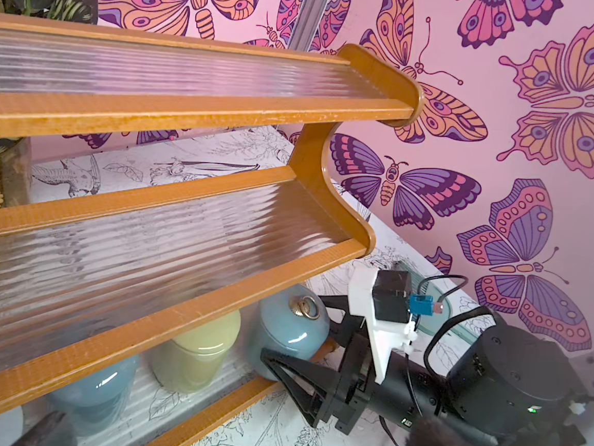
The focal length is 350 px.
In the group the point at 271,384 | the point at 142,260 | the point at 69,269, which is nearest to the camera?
the point at 69,269

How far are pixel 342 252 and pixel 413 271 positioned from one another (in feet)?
1.134

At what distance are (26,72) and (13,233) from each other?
0.139 metres

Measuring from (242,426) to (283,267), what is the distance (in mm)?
174

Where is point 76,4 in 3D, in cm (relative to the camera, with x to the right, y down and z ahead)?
(-22.4, -20.7, 32.6)

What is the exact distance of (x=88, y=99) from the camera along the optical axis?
14.3 centimetres

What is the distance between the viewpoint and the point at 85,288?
0.227 meters

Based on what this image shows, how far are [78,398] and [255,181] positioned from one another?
26.4cm

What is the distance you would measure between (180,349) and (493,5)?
67.7 centimetres

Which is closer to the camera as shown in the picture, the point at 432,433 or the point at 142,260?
the point at 432,433

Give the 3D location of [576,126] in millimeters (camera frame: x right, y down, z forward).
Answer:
(413, -134, 600)

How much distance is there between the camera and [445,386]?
324mm

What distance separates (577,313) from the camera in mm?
656

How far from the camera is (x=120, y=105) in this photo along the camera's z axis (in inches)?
5.92

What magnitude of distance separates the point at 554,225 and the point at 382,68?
46.9 centimetres

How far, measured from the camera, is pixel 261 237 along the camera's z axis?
34.8cm

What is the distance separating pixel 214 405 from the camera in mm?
345

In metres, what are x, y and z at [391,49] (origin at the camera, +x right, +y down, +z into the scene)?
(0.177, -0.320, 0.732)

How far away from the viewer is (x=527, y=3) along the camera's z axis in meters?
0.594

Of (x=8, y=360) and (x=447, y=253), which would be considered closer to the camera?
(x=8, y=360)

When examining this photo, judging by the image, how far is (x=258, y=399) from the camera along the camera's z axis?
0.369 metres

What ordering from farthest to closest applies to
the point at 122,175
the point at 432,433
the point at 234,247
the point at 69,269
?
1. the point at 122,175
2. the point at 234,247
3. the point at 69,269
4. the point at 432,433

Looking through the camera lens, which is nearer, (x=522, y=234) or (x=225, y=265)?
(x=225, y=265)
